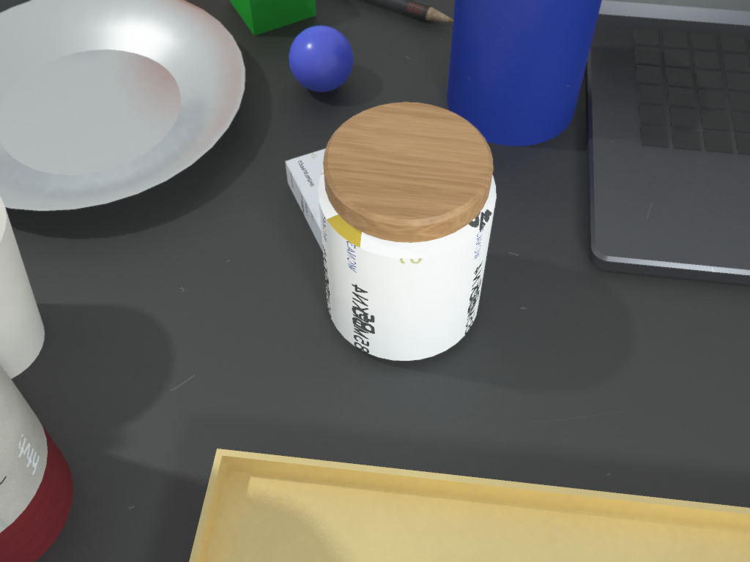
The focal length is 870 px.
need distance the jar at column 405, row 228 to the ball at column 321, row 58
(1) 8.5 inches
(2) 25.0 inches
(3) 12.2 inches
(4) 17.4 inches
(1) 8.5 inches
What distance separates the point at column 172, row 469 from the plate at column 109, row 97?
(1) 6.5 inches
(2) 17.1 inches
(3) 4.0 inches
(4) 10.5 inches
(4) 10.5 inches
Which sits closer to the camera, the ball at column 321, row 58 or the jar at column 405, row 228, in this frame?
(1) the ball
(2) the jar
(2) the jar
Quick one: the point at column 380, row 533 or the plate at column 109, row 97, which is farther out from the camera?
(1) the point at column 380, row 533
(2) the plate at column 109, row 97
(2) the plate at column 109, row 97
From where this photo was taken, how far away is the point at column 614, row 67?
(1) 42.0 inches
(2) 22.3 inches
(2) 22.3 inches
